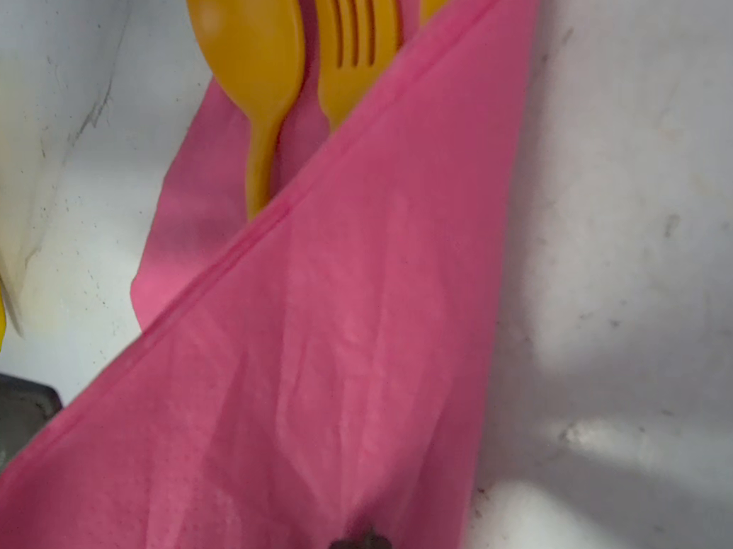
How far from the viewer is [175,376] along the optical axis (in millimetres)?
83

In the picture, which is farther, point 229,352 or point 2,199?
point 2,199

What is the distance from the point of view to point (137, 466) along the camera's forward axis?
0.082 metres

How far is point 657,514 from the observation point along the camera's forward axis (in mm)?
89

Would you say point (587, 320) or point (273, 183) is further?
point (273, 183)

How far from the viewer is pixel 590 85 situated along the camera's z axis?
82 mm

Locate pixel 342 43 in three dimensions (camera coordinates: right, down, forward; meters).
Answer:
(-0.006, -0.048, 0.108)

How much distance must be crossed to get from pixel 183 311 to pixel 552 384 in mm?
73

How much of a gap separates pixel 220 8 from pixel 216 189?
51mm

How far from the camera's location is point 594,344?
90 millimetres

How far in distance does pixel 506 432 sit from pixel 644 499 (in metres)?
0.028

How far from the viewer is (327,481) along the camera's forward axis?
0.291 feet

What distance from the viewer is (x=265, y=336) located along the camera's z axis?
0.283 feet

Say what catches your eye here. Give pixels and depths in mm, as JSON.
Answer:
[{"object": "paper napkin", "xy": [309, 350], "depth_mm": 87}]

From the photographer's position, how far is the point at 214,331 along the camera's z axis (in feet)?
0.277

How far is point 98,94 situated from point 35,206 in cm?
12.7

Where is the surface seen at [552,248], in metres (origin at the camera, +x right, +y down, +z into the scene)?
(0.035, -0.004, 0.092)

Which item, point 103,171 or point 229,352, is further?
point 103,171
